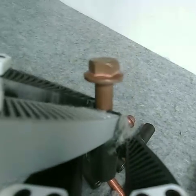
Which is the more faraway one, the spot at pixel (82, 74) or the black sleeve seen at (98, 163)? the spot at pixel (82, 74)
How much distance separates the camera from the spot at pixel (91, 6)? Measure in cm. 54.1 centimeters
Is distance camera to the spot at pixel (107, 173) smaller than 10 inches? yes
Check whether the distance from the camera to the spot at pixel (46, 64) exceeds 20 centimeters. yes
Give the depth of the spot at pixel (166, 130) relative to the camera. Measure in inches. 10.6 inches
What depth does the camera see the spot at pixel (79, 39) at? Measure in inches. 17.3 inches
